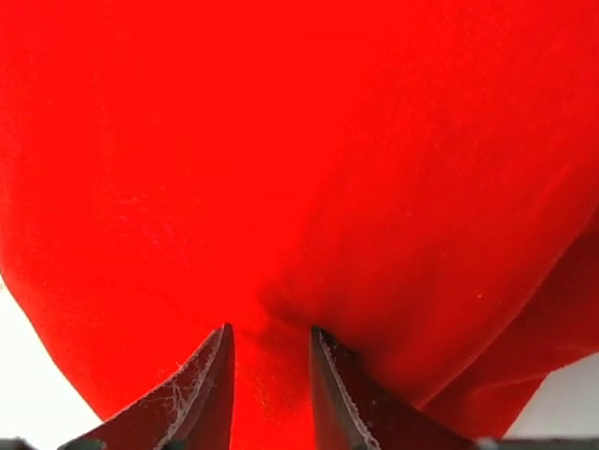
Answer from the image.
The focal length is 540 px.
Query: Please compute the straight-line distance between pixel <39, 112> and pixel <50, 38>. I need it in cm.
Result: 2.6 centimeters
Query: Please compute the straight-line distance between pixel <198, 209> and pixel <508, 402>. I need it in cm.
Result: 9.4 centimeters
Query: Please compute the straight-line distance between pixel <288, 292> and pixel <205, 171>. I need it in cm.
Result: 4.1 centimeters
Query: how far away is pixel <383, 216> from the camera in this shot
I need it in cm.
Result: 12.1 centimeters
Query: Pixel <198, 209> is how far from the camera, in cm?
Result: 15.4 centimeters
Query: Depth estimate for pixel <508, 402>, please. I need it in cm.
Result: 12.1 centimeters
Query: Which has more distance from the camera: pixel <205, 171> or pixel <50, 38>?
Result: pixel <50, 38>
